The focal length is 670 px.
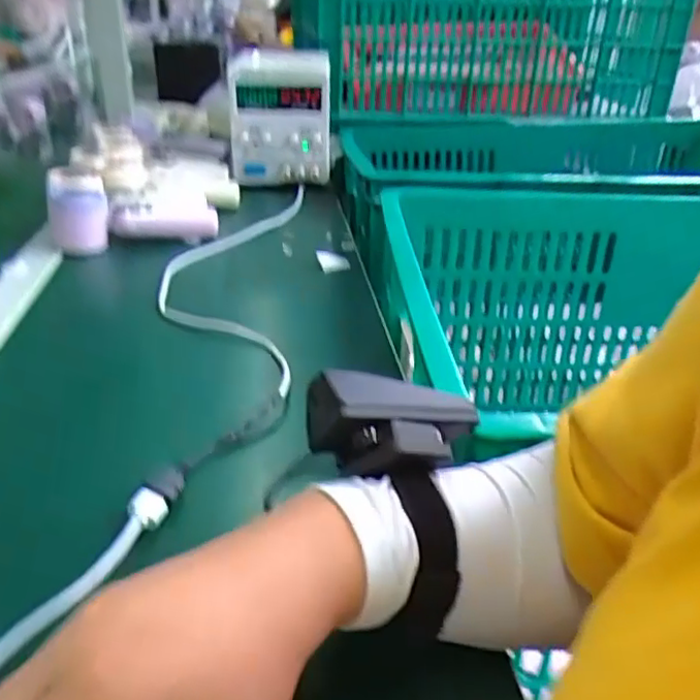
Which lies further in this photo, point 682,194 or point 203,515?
point 682,194

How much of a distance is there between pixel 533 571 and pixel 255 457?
20.1cm

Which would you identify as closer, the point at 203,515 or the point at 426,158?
the point at 203,515

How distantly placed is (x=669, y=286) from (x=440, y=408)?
0.623m

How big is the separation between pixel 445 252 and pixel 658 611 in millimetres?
610

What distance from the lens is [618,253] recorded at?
75.2 centimetres

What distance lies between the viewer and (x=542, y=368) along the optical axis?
2.784 ft

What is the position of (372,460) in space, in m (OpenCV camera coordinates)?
(0.009, 0.043, 0.260)

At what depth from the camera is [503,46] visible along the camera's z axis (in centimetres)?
113.6

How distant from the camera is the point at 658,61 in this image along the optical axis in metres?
1.144

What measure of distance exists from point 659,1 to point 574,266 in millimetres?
611

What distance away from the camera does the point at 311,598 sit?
8.43 inches

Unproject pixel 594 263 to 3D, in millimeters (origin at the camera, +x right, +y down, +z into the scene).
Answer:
(277, -98, 756)

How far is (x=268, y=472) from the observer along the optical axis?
41.3cm

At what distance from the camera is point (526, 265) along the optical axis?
0.763 m

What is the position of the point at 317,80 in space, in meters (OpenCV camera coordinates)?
(-0.043, -0.360, 0.889)

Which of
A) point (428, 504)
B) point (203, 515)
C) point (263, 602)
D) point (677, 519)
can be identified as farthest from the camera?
point (203, 515)

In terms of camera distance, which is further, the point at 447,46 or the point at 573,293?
the point at 447,46

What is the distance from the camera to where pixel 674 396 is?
212 millimetres

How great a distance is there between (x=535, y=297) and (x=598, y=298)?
7.4 centimetres

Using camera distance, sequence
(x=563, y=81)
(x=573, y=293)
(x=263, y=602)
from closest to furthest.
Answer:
(x=263, y=602) → (x=573, y=293) → (x=563, y=81)

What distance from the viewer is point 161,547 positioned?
13.63 inches

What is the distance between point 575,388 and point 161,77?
1.055 m
